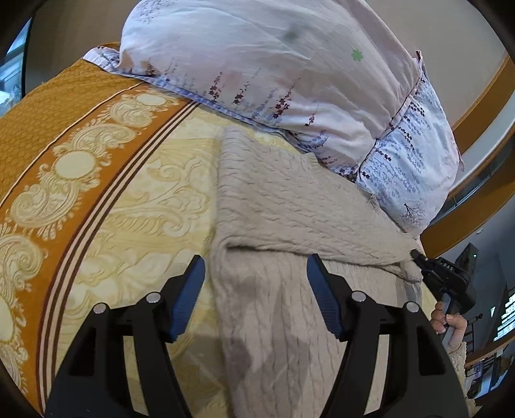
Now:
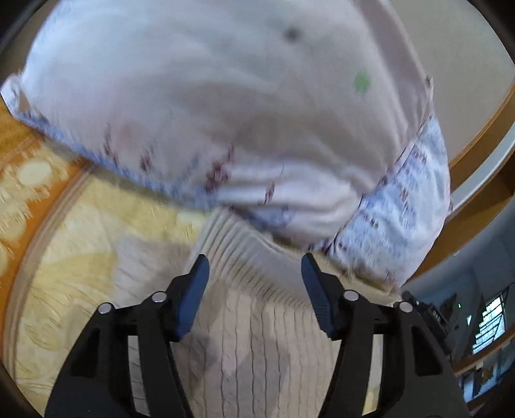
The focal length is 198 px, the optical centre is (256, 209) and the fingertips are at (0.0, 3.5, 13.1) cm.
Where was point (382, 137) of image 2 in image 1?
[378, 88]
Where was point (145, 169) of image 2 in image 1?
[237, 102]
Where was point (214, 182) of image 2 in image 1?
[280, 110]
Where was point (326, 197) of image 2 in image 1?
[347, 127]
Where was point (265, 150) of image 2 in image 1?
[307, 93]
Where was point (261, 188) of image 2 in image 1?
[306, 116]
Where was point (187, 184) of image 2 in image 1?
[262, 112]
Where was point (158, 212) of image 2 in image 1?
[242, 128]
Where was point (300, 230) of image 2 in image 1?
[332, 150]
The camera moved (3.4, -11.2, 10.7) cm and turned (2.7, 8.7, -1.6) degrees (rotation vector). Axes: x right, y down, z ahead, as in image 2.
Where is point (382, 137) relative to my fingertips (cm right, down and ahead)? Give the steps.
Match in image 1: (378, 88)
Lens distortion: too large to triangulate
Depth ~ 18.5 cm
Right of the camera ~ 14.6 cm
Down from the camera ~ -8.5 cm
From the fingertips = (right, down, depth) - fingertips = (14.6, -8.5, 18.5) - (0.0, 3.5, 13.1) = (14.6, -12.0, 5.4) cm
Between the fingers? no
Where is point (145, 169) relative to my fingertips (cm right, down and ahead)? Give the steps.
Match in image 1: (237, 102)
Lens distortion: too large to triangulate
Depth ~ 15.2 cm
Right of the camera ~ -9.7 cm
Down from the camera ~ -3.5 cm
From the fingertips = (right, down, depth) - fingertips = (-9.7, -3.5, 15.2) - (0.0, 3.5, 13.1) = (-9.7, -7.0, 2.1) cm
Between the fingers? no
